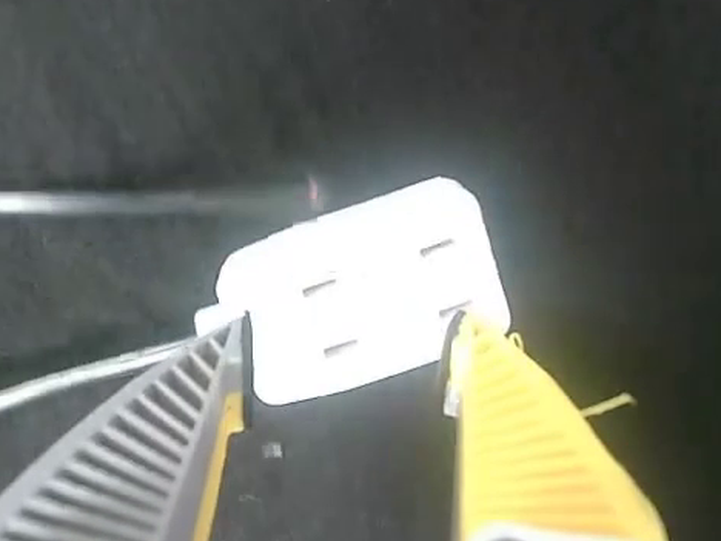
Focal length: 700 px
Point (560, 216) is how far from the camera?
Around 14.3 centimetres
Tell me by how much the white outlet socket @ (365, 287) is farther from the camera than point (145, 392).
Around 2.8 centimetres
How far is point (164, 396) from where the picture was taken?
Around 10.4 centimetres
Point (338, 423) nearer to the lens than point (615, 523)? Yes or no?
No
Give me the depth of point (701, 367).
Around 15.2 centimetres
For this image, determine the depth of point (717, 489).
Around 15.9 centimetres
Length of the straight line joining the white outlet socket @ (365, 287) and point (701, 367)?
Around 7.5 centimetres
